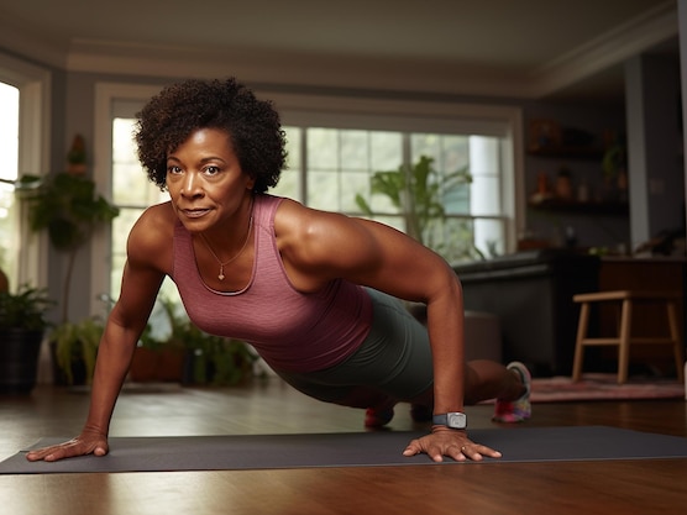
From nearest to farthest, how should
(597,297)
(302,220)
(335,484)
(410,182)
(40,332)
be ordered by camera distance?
1. (335,484)
2. (302,220)
3. (597,297)
4. (40,332)
5. (410,182)

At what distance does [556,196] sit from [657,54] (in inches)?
65.2

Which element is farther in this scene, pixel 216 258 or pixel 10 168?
pixel 10 168

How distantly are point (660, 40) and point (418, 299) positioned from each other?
6.03 meters

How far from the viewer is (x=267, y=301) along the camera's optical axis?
6.80 feet

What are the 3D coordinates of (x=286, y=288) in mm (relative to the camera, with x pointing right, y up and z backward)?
(-126, -68, -2065)

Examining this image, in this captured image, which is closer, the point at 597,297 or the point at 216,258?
the point at 216,258

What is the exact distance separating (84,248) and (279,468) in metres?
6.36

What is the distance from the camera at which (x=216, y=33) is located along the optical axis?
7.72 metres

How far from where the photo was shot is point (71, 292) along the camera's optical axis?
7.84m

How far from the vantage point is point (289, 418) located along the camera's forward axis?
3.56 m

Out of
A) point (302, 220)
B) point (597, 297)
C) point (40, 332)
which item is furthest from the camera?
point (40, 332)

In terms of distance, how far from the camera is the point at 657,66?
7.88 meters

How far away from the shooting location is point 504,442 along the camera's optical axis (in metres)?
2.33

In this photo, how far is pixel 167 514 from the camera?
139 cm

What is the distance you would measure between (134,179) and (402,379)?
6.10 meters

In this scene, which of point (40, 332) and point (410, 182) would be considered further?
point (410, 182)

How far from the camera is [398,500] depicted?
4.93ft

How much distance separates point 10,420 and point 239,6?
14.1 ft

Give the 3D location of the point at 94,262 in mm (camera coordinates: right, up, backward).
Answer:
(-2091, -42, -7899)

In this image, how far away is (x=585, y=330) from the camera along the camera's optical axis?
18.2ft

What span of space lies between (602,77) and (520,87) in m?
0.91

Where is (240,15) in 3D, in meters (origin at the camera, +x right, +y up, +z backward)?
(-0.79, 1.86, -7.23)
